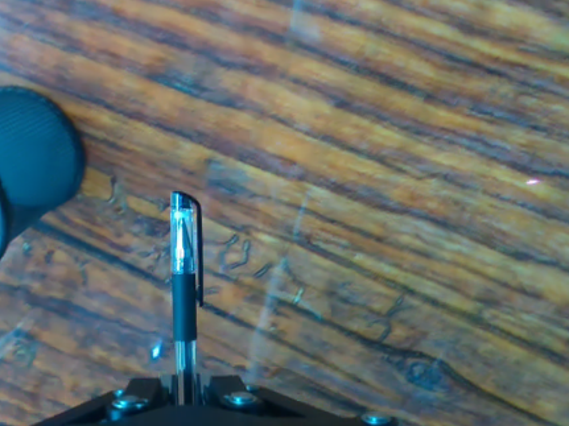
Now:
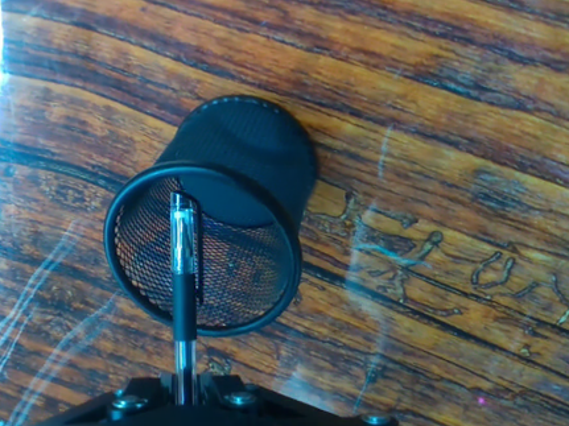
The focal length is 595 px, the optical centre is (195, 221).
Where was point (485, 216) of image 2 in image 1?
[220, 201]
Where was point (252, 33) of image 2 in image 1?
[18, 33]
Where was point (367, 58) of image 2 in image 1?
[111, 58]
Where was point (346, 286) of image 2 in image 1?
[123, 267]
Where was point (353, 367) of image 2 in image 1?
[138, 346]
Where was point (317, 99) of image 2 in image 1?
[77, 93]
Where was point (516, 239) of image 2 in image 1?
[248, 222]
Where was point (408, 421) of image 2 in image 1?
hidden
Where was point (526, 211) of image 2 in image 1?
[251, 197]
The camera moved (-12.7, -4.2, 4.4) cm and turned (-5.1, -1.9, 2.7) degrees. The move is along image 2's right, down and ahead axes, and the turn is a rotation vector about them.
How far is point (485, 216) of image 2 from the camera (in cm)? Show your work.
Same point in image 1: (220, 201)
Lens distortion: small
Corrected for the turn = (220, 201) rotated by (5.1, 1.9, -2.7) degrees = (238, 146)
Parallax in x = 238 − 485 = -247 px
Pixels from centre = 238 − 195 = 43 px
Depth = (focal length × move right − pixels from centre × move ahead) / parallax = (595 × (-12.7) − 43 × 4.4) / (-247) = (-7556.5 − 189.2) / (-247) = -7745.7 / (-247) = 31.4 cm
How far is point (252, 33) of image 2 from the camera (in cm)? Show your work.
Same point in image 1: (18, 33)
Lens distortion: small
Corrected for the turn = (18, 33) rotated by (5.1, 1.9, -2.7) degrees = (24, -17)
Parallax in x = 24 − 252 = -228 px
Pixels from centre = 24 − 195 = -171 px
Depth = (focal length × move right − pixels from centre × move ahead) / parallax = (595 × (-12.7) − (-171) × 4.4) / (-228) = (-7556.5 − (-752.4)) / (-228) = -6804.1 / (-228) = 29.8 cm
